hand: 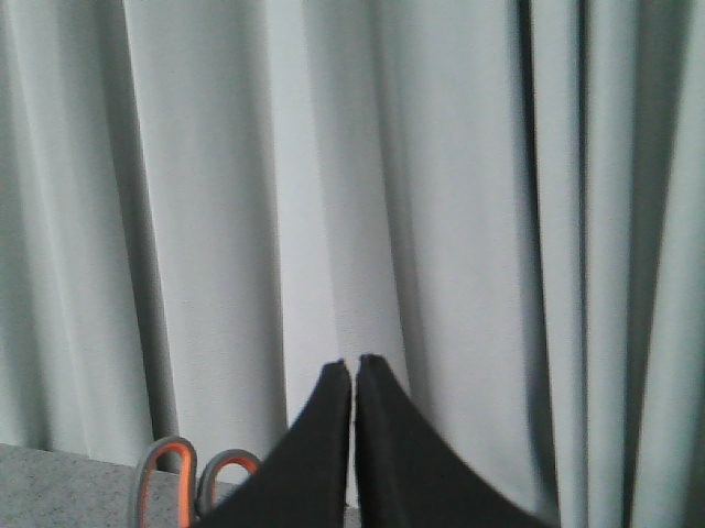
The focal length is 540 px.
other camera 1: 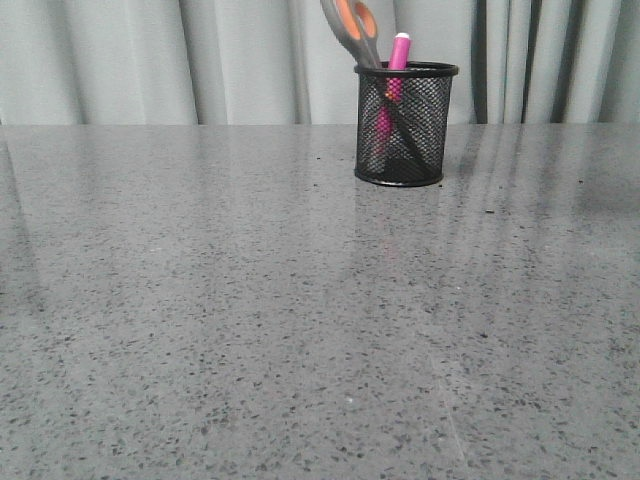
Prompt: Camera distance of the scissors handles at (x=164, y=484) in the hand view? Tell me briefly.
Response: Around 51.2 centimetres.

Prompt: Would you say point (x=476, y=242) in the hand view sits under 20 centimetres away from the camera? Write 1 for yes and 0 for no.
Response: 0

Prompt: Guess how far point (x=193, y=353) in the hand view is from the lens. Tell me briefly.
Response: About 50.8 centimetres from the camera.

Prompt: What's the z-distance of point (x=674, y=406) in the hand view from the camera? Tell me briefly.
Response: 39.1 centimetres or so.

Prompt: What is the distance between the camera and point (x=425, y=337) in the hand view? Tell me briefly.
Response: I'd say 45.1 centimetres.

